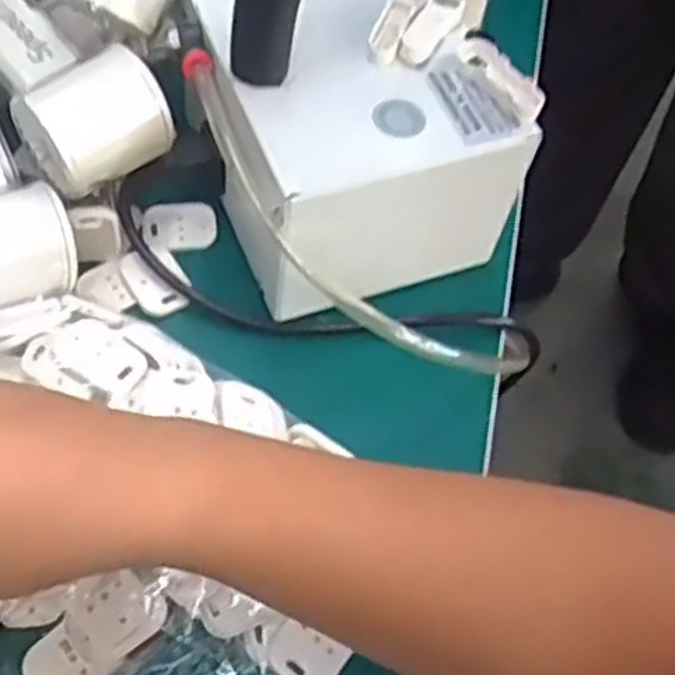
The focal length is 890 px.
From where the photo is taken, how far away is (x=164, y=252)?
0.471 metres

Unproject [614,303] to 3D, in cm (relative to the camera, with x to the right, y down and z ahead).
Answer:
(38.3, -4.9, 125.6)

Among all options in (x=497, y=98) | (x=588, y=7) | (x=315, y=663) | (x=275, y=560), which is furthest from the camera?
(x=588, y=7)

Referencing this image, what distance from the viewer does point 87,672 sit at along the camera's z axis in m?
0.363

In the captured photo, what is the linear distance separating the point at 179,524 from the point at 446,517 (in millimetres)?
89

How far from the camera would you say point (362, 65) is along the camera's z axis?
0.422 meters

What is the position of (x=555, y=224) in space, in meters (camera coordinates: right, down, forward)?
(0.301, -0.157, 1.243)

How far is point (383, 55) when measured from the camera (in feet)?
1.388

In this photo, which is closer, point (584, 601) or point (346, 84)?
point (584, 601)

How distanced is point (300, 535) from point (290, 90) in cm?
21.5

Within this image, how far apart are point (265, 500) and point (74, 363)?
0.452 ft

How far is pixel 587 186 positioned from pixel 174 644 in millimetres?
984

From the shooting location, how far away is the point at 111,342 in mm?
395

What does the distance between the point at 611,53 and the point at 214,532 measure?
96.3cm

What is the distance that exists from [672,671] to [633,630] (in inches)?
0.69

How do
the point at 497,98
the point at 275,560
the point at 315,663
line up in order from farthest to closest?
the point at 497,98 > the point at 315,663 > the point at 275,560

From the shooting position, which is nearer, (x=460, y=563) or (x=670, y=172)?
(x=460, y=563)

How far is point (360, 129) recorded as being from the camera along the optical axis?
0.403m

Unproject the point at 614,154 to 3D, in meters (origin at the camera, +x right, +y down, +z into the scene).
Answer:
(0.357, -0.237, 1.160)

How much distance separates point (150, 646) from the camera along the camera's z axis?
37.1 cm

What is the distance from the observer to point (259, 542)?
29.0 cm

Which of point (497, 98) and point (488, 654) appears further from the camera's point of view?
point (497, 98)

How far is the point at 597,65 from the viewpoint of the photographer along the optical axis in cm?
111.1
